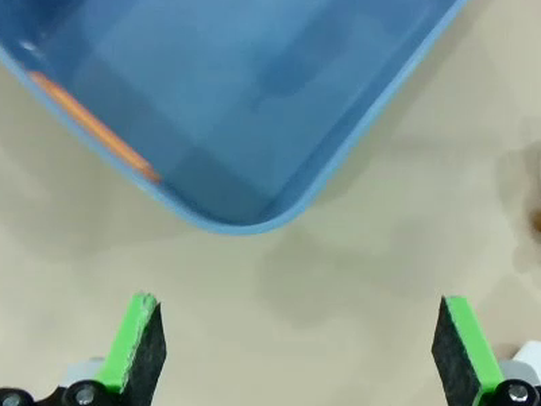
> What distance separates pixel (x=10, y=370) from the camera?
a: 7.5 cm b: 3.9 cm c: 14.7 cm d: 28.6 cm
d: 28.6 cm
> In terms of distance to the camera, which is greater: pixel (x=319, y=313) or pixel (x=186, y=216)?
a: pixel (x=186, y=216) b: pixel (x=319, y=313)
b: pixel (x=319, y=313)
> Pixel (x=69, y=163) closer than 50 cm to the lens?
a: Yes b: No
a: Yes
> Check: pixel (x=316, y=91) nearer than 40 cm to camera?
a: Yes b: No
a: Yes
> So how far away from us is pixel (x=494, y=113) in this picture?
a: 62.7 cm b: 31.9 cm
b: 31.9 cm
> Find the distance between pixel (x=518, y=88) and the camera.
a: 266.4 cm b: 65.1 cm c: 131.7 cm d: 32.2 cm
d: 32.2 cm
